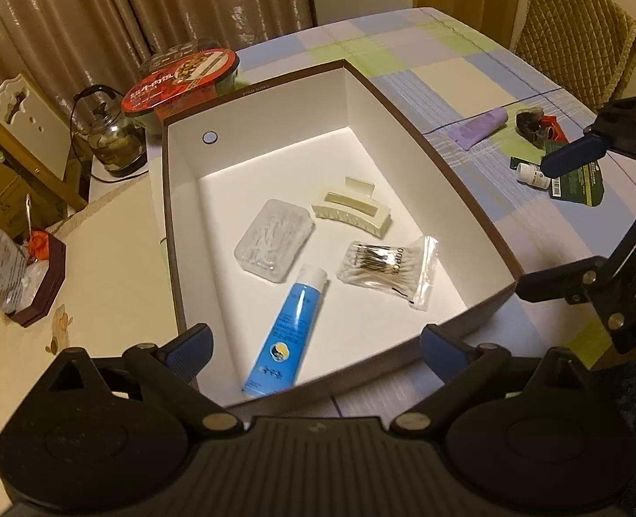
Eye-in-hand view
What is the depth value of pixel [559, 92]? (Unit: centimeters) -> 47.4
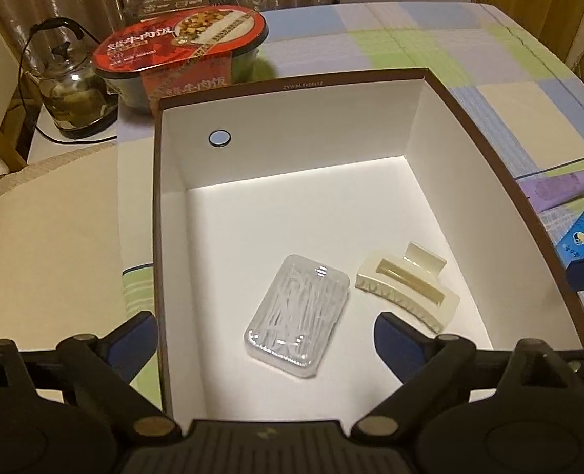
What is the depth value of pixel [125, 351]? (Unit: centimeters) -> 10.9
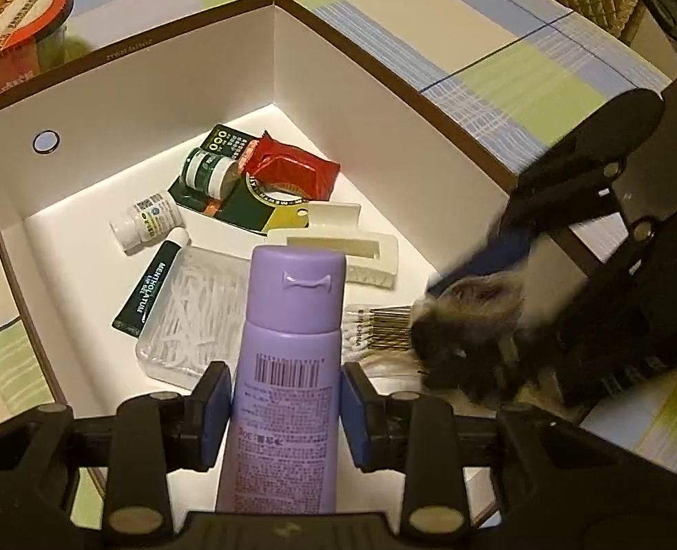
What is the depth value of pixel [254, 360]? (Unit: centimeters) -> 13.5
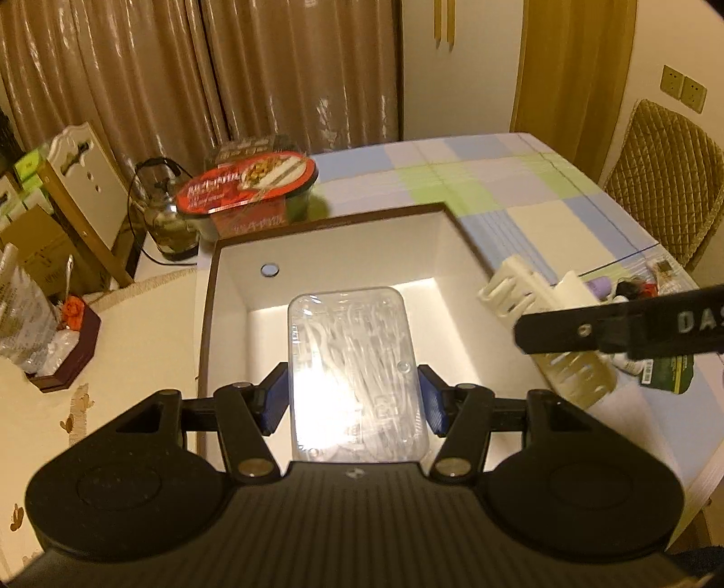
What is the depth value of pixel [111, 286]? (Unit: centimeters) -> 87.4
